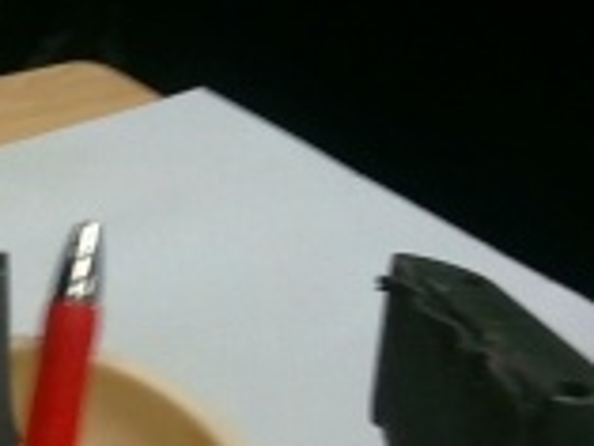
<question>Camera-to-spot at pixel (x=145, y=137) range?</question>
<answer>484 mm</answer>
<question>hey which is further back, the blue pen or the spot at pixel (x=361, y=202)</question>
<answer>The camera can't see the blue pen from here.</answer>
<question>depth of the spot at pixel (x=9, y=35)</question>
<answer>1440 mm</answer>
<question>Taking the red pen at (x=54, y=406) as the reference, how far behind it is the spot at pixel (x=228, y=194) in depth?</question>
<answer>309 mm</answer>
